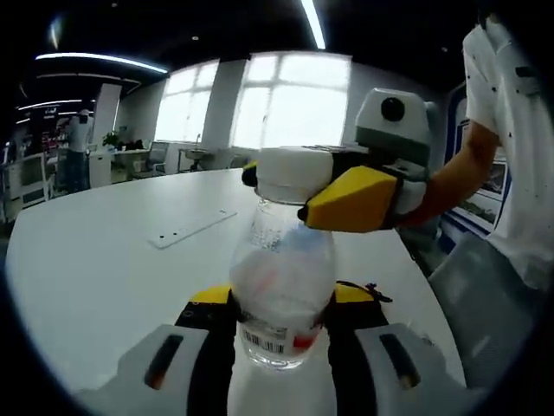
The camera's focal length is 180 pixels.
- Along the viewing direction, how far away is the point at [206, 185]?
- 82.9 cm
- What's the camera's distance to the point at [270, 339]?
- 7.8 cm
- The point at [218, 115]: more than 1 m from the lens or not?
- Yes
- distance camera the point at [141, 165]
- 239.6 cm
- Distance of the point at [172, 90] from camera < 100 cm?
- No
